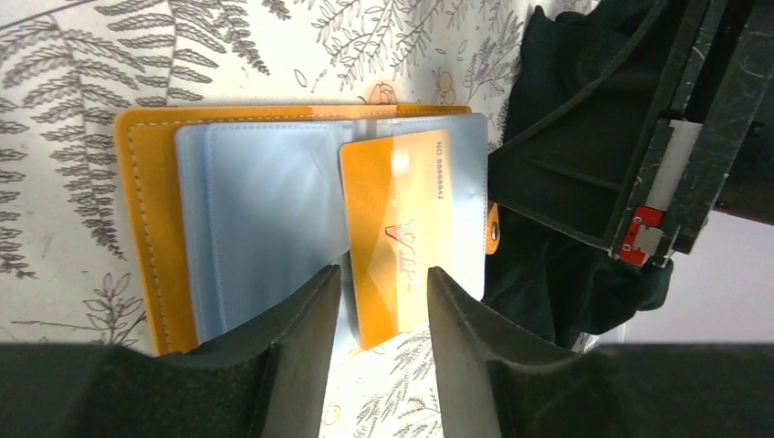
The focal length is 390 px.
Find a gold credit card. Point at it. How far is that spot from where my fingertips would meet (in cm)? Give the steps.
Where the fingertips would meet: pixel (383, 272), depth ≈ 14.9 cm
Gold credit card: pixel (396, 169), depth ≈ 15.1 cm
Ahead = object depth - fingertip depth = 15.1 - 14.9 = 0.2 cm
Right of the fingertips ≈ 0.5 cm
Down from the fingertips ≈ -3.9 cm
Total distance = √(ahead² + right² + down²) = √(0.2² + 0.5² + (-3.9)²) = 3.9 cm
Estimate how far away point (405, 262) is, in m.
0.16
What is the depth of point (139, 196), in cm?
9.6
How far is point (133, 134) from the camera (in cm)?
9.3
